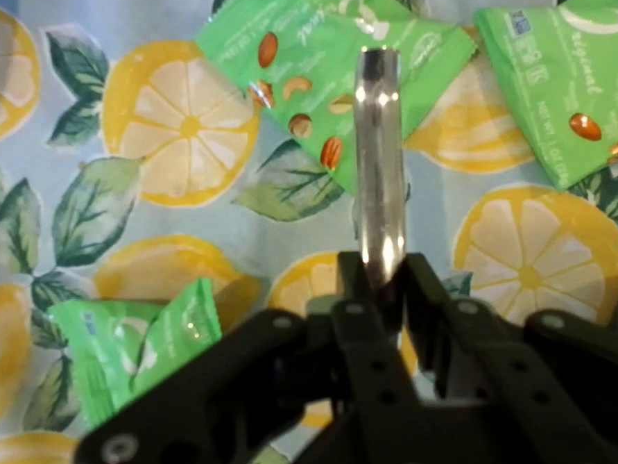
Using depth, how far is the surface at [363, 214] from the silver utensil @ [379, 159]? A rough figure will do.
0.02 metres
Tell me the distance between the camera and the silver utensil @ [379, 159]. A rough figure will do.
0.16 metres
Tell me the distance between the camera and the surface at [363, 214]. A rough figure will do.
0.16 metres
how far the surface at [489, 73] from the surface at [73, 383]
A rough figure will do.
0.24 metres
